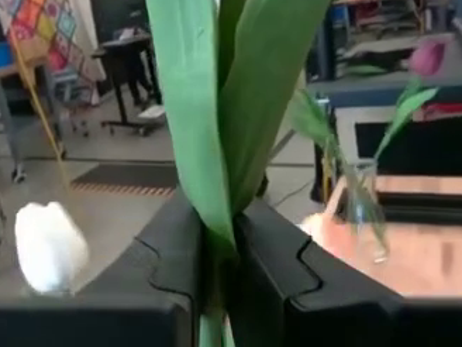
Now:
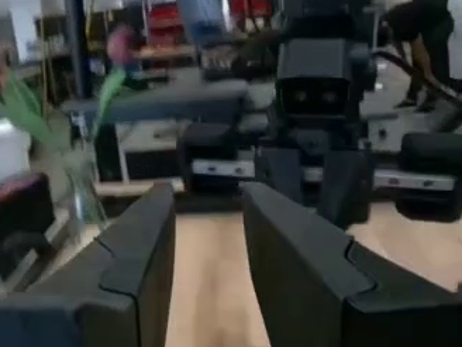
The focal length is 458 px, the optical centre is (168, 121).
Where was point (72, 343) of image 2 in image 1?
on the gripper
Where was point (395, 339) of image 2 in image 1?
on the gripper
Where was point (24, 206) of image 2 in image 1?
hidden
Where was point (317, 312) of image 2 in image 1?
on the gripper
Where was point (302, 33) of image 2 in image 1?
moved
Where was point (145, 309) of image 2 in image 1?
on the gripper
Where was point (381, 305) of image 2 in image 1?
on the gripper
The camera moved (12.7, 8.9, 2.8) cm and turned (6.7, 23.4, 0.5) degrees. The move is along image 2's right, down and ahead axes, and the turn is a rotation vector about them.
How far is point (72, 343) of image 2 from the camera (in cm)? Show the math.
Match in image 1: it moves with the camera, so can't triangulate
Depth by eye ≈ 3.6 cm
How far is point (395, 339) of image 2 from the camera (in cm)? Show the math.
Match in image 1: it moves with the camera, so can't triangulate
Depth by eye ≈ 4.8 cm
